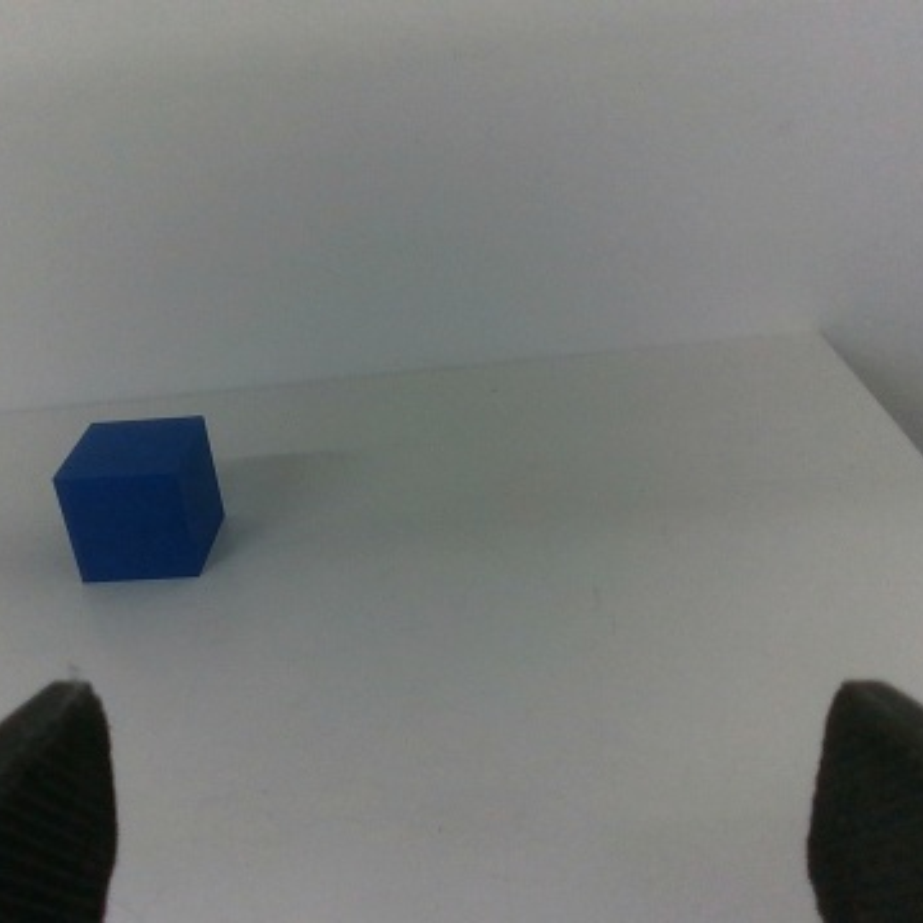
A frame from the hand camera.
Q1. Distance from the jaw tips to the blue cube near (x=137, y=485) along the approach axis? Use a full sentence.
A1. In the gripper's forward direction, the gap from the tips to the blue cube near (x=137, y=485) measures 13.0in.

Q2. How far left or right should I steer the arm to line up with the blue cube near (x=137, y=485)? Use a full sentence.
A2. Centering the tool tip on the blue cube near (x=137, y=485) calls for a sideways translation of 4.5in to the left.

